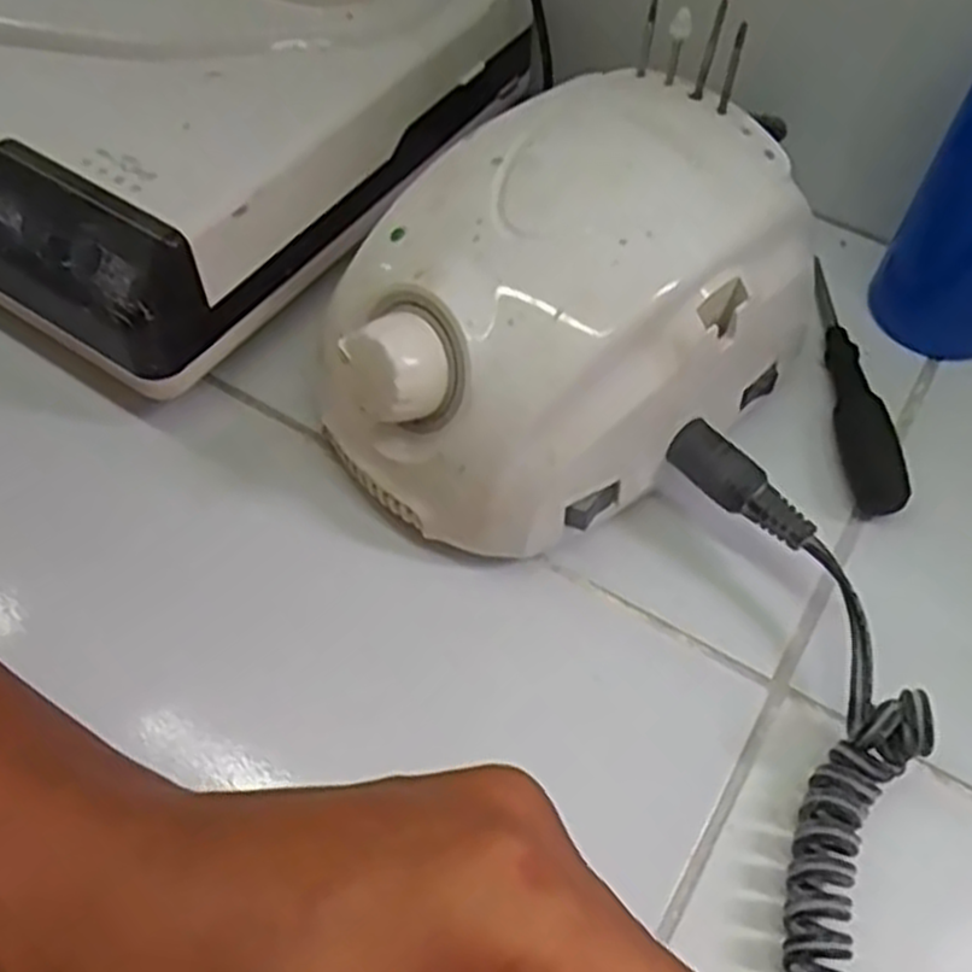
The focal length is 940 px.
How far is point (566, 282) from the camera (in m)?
0.240
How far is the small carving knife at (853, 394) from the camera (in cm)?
32.0
